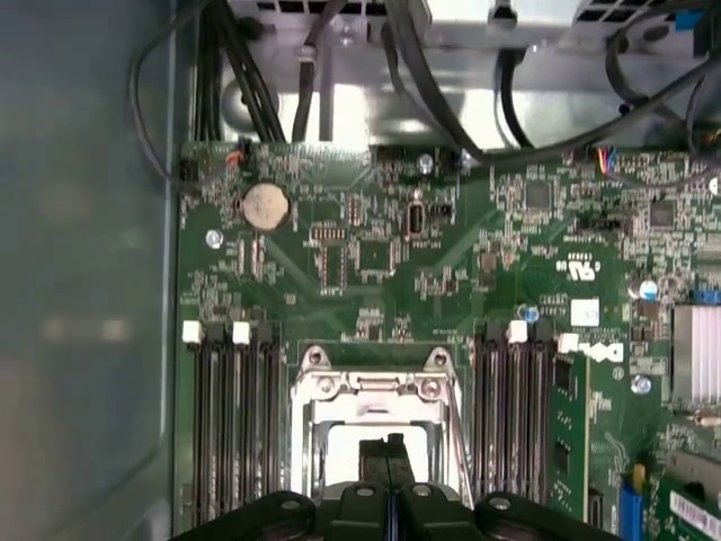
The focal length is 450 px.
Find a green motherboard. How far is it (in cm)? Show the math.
Position in the image: (561, 282)
Edges: (178, 336), (713, 346)
Apparent span = sqrt((713 - 178)**2 + (346 - 336)**2) = 535 px
Physical span ~ 22.7 cm
Depth = focal length * physical span / apparent span = 450 * 22.7 / 535 = 19.1 cm
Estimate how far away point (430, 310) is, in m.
0.202
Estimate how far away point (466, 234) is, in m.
0.203
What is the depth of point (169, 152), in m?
0.193
